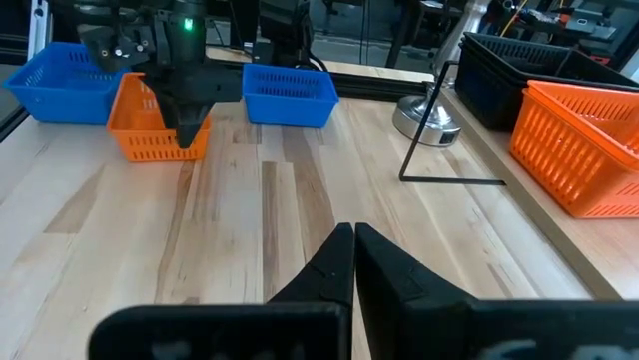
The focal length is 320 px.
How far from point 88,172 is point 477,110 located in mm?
452

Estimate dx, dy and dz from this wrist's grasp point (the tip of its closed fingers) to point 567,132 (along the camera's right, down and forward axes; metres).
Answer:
(0.159, -0.054, 0.119)

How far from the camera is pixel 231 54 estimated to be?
70.7 centimetres

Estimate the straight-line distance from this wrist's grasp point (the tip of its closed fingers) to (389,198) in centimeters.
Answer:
35.2

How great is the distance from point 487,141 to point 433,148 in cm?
25.9

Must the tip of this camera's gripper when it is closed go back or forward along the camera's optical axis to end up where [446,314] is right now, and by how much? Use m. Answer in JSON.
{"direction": "back", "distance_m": 0.065}

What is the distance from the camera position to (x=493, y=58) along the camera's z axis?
0.31m

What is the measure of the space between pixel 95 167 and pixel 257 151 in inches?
7.87

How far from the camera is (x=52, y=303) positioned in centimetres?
26.9

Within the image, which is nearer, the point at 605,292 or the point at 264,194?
the point at 605,292

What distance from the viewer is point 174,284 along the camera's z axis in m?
0.30

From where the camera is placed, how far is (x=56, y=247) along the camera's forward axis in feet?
1.00

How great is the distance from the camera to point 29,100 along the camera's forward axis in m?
0.40

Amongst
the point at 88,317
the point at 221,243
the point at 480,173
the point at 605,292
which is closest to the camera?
the point at 605,292

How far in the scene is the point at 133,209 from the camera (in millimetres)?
356

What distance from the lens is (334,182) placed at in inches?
17.92

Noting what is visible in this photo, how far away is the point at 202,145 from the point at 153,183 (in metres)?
0.07

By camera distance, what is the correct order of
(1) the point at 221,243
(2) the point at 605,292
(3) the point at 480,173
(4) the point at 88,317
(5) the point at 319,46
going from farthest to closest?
(5) the point at 319,46
(3) the point at 480,173
(1) the point at 221,243
(4) the point at 88,317
(2) the point at 605,292

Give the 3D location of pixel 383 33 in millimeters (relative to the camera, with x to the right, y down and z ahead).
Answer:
(572, -1497, 3276)

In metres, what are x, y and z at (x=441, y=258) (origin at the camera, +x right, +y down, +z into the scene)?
(0.136, 0.090, 0.387)

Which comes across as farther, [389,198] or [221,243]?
[389,198]

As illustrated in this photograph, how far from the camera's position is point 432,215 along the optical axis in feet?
1.45

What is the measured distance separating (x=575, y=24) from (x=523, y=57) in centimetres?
288.8

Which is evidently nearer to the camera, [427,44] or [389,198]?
[389,198]

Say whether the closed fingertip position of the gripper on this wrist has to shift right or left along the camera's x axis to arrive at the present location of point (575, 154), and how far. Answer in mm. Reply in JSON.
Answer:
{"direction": "right", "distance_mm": 163}

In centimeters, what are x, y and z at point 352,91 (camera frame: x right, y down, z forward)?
(5.3, -18.5, 66.8)

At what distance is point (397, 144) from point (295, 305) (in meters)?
0.55
